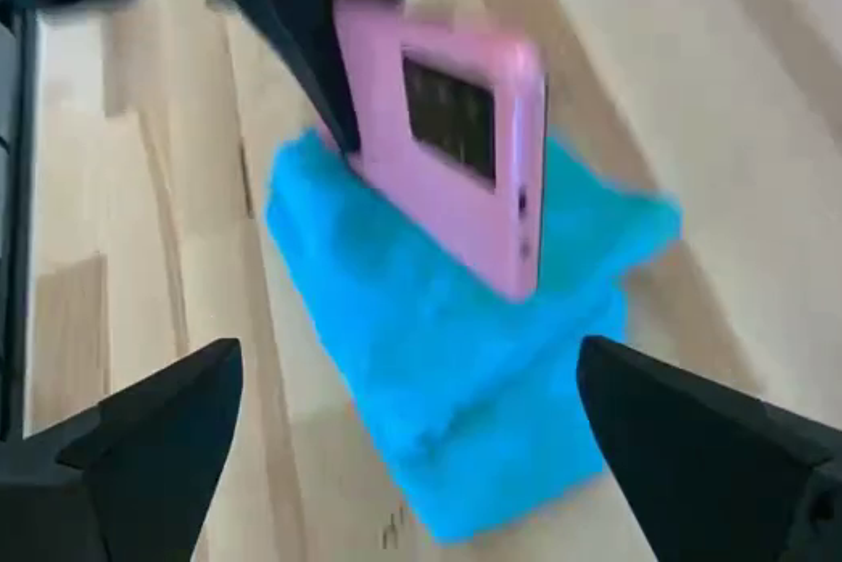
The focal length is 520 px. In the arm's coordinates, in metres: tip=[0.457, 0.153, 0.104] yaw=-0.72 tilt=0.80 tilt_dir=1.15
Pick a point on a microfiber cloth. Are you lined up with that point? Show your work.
Microfiber cloth: pixel (454, 359)
Spot straight below the gripper: (472, 420)
Error right in the picture ≈ -0.005 m
Error up in the picture ≈ 0.022 m
Picture right, in the arm's axes = (cos(yaw), sin(yaw)) = (cos(-0.72), sin(-0.72)) = (0.752, -0.659)
Picture up, in the arm's axes = (-sin(yaw), cos(yaw)) = (0.659, 0.752)
Move = error right * picture right + error up * picture up = -0.005 * (0.752, -0.659) + 0.022 * (0.659, 0.752) = (0.011, 0.020) m
Goal = tip + move = (0.457, 0.153) + (0.011, 0.020) = (0.468, 0.173) m
Length of the move = sqrt(0.011^2 + 0.020^2) = 0.023 m
Lined up (within 0.02 m)? 0.023 >= 0.02, so no
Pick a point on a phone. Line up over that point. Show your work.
Phone: pixel (446, 81)
Spot straight below the gripper: (472, 420)
Error right in the picture ≈ 0.012 m (measured parallel to the ground, though from here the point appears left of the landing spot)
Error up in the picture ≈ 0.050 m
Picture right, in the arm's axes = (cos(yaw), sin(yaw)) = (cos(-0.72), sin(-0.72)) = (0.752, -0.659)
Picture up, in the arm's axes = (-sin(yaw), cos(yaw)) = (0.659, 0.752)
Move = error right * picture right + error up * picture up = 0.012 * (0.752, -0.659) + 0.050 * (0.659, 0.752) = (0.042, 0.030) m
Goal = tip + move = (0.457, 0.153) + (0.042, 0.030) = (0.499, 0.183) m
Length of the move = sqrt(0.042^2 + 0.030^2) = 0.052 m
Already lined up (within 0.02 m)? 0.052 >= 0.02, so no
